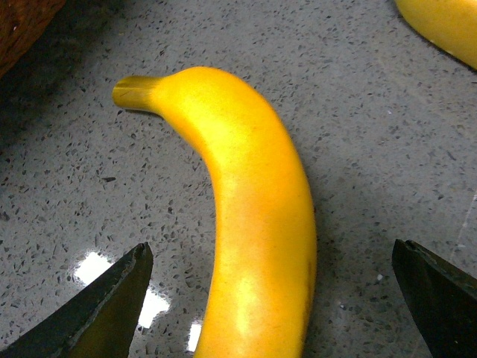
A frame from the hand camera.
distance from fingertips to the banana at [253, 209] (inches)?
0.5 inches.
